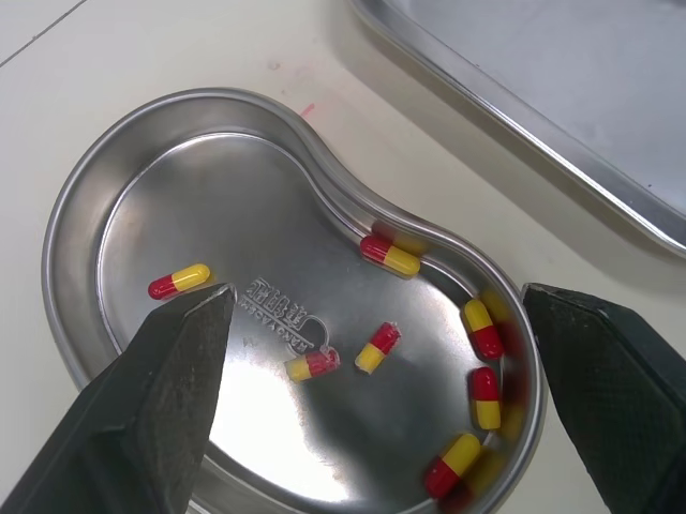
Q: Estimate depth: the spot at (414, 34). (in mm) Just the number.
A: 156
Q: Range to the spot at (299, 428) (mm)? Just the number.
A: 142
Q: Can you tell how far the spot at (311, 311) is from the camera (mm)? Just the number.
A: 150
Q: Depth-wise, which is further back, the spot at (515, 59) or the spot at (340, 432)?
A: spot at (515, 59)
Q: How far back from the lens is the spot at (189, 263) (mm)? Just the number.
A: 159
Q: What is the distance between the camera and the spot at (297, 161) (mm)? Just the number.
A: 162
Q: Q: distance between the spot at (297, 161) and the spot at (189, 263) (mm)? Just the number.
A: 56
